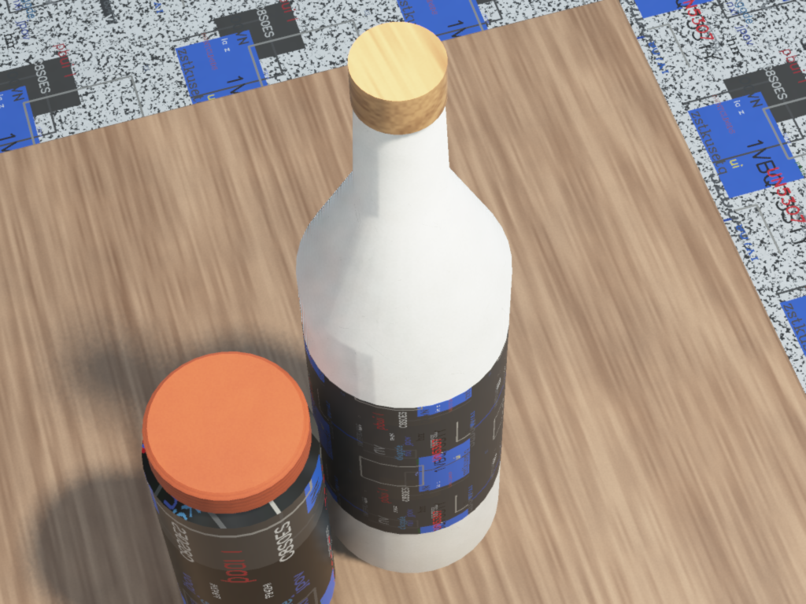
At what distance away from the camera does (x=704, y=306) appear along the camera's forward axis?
2.885 ft

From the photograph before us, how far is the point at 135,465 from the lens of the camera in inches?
33.16

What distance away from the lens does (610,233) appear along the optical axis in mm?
901

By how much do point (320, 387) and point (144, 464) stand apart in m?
0.070

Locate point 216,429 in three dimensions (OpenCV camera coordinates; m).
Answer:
(-0.067, 0.045, 0.684)

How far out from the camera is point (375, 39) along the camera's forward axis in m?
0.580

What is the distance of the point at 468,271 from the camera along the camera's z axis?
64.5 cm

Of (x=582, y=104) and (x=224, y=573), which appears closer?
(x=224, y=573)

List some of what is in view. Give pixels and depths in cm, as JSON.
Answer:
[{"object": "jar", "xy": [238, 483], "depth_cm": 67.3}]

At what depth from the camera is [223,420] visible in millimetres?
686

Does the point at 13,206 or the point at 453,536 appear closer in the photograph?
the point at 453,536

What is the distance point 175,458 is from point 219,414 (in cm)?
2.3

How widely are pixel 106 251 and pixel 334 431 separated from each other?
0.722 ft

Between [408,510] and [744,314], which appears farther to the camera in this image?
[744,314]

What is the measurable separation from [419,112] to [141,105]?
133.9cm

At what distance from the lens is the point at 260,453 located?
679 millimetres

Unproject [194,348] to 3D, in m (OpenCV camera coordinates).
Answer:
(-0.095, 0.021, 0.872)

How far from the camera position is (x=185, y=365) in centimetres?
69.8
